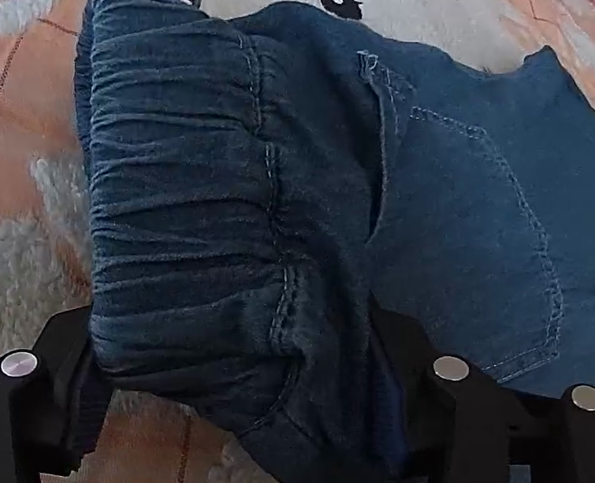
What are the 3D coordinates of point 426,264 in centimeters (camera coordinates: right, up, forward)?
(4.0, -0.8, 14.8)

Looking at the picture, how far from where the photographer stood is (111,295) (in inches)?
3.03

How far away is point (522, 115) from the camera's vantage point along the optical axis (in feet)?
0.717

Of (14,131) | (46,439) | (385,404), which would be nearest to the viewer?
(46,439)

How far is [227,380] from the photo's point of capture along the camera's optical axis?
0.084 metres

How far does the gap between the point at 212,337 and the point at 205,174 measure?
1.13 inches

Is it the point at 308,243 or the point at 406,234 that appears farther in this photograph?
the point at 406,234

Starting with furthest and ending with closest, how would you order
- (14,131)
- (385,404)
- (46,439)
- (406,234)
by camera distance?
(406,234)
(14,131)
(385,404)
(46,439)

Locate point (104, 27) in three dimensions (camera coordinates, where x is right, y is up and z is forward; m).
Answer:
(-0.039, 0.043, 0.087)

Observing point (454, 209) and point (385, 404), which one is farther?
point (454, 209)

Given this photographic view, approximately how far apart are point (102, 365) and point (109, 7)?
0.239 feet

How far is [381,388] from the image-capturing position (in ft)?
0.291

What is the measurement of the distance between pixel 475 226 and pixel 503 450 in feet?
0.364

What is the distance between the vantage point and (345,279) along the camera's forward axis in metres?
0.096

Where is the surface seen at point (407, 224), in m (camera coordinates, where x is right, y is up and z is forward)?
(0.034, 0.005, 0.149)

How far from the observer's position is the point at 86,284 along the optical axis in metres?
0.116

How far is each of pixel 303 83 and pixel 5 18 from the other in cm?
10.5

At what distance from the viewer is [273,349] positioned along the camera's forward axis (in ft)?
0.274

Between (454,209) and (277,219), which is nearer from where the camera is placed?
(277,219)

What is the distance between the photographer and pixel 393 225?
5.76 inches

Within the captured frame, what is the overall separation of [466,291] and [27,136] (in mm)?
142

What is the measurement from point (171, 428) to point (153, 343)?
0.170ft

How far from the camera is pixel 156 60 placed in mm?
87
